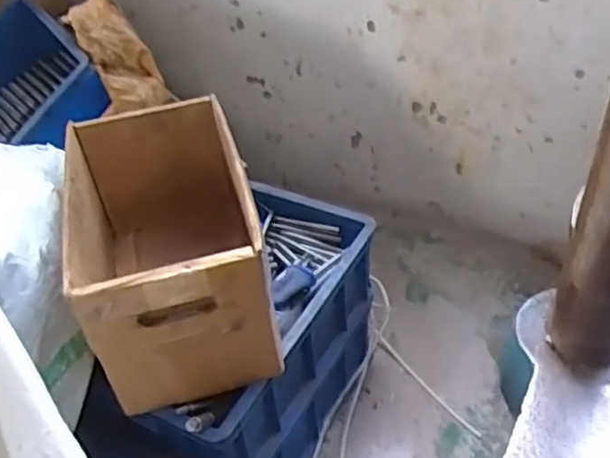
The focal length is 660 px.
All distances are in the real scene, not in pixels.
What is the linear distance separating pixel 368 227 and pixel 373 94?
15.12 inches

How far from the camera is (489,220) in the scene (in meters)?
1.28

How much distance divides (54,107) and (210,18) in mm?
376

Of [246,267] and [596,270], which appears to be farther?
[246,267]

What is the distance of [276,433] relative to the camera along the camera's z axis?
861 millimetres

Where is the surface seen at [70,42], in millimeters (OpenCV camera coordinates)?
(-407, -323, 1160)

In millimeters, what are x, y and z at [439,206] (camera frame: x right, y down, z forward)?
(277, -46, 1338)

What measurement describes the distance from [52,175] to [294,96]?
0.62 meters

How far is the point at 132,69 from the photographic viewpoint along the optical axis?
3.799ft

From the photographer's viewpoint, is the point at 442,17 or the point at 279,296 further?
the point at 442,17

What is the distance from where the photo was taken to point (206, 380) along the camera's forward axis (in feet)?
2.40

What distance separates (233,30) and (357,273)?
2.004ft

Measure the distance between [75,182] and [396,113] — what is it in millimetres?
660

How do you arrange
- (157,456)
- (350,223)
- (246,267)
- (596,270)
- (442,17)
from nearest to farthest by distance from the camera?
(596,270) < (246,267) < (157,456) < (350,223) < (442,17)

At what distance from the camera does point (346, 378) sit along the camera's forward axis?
40.24 inches

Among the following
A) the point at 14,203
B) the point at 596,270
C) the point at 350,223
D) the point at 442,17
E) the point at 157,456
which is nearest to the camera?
the point at 596,270

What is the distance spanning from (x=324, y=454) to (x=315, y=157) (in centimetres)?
66.0

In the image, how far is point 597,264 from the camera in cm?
49.0

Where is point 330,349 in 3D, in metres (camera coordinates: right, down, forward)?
(0.036, 0.172, 0.936)

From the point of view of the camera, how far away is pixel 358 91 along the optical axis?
1.24 meters

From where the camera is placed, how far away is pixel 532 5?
39.67 inches

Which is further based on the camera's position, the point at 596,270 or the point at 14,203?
the point at 14,203

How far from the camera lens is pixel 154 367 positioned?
2.291 ft
